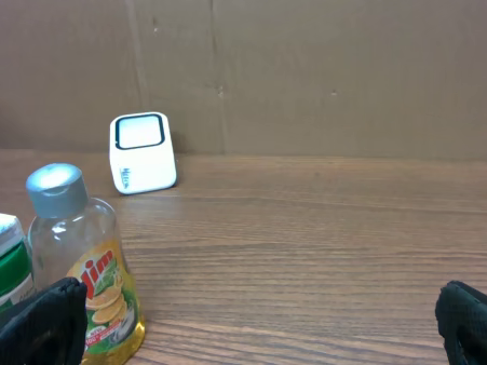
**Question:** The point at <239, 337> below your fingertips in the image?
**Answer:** Yes.

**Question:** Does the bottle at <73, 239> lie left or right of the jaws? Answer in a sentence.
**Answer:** In this image, the bottle at <73, 239> sits on the gripper's left.

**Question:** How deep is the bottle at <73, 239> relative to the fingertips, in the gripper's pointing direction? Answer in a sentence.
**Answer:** Measured along the approach axis, the fingertips are short of the bottle at <73, 239> by 11.4 cm.

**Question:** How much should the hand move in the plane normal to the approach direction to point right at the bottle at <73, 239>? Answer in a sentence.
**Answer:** Aligning the claw with the bottle at <73, 239> in gripper coordinates takes 12.9 cm to the left and 6.4 cm down.

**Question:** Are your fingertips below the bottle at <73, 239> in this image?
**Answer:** Yes.

